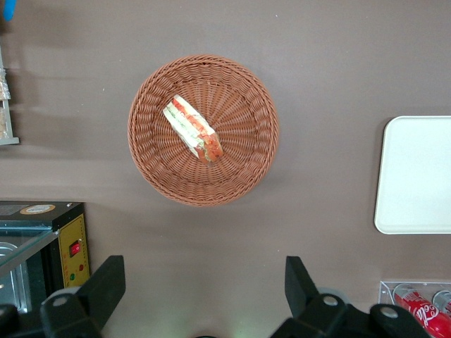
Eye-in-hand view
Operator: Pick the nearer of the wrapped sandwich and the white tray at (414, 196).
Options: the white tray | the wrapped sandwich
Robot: the wrapped sandwich
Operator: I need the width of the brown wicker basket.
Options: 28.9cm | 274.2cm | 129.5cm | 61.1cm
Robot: 28.9cm
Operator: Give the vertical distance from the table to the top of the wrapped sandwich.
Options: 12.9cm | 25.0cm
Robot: 12.9cm
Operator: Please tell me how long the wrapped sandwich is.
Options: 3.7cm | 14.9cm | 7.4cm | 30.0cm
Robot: 14.9cm
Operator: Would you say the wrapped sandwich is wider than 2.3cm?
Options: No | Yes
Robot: Yes
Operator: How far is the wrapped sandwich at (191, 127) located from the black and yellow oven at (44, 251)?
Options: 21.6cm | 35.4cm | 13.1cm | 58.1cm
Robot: 35.4cm
